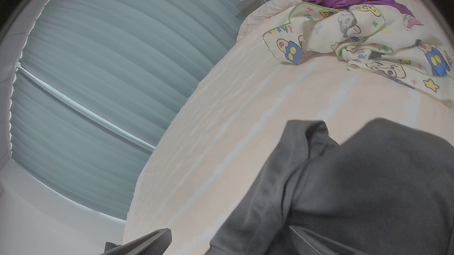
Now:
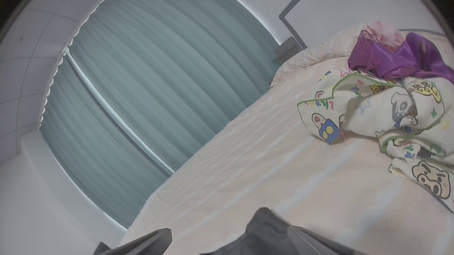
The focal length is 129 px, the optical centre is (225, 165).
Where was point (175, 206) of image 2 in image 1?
[167, 167]
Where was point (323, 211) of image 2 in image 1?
[301, 104]
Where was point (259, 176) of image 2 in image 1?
[240, 105]
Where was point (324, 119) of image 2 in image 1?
[287, 42]
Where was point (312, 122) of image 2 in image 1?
[278, 48]
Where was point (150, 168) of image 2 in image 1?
[131, 151]
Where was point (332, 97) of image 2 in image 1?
[289, 22]
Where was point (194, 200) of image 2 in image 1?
[184, 152]
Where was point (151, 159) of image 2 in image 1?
[130, 142]
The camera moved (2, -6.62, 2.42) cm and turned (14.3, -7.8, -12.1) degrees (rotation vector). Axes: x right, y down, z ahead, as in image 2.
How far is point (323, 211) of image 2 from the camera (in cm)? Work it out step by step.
In image 1: (301, 104)
Lens distortion: too large to triangulate
Depth ≈ 11.0 cm
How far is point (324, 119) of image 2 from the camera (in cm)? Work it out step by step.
In image 1: (287, 42)
Lens distortion: too large to triangulate
Depth ≈ 13.7 cm
